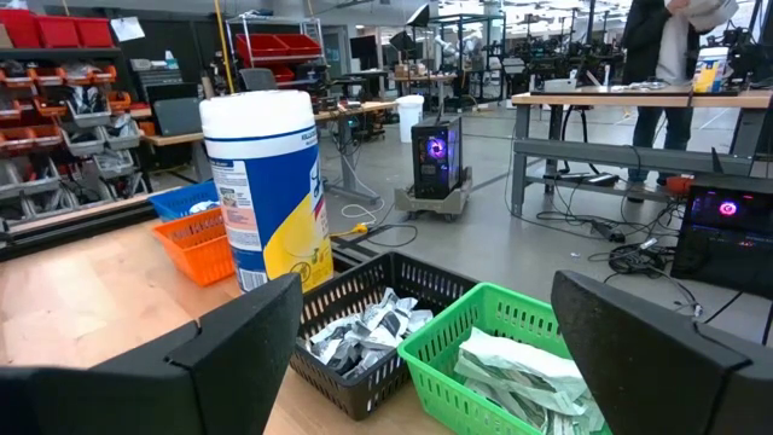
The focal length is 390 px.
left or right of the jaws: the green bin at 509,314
right
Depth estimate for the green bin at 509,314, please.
32 centimetres
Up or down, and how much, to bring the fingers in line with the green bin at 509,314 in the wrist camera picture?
down by 13 centimetres
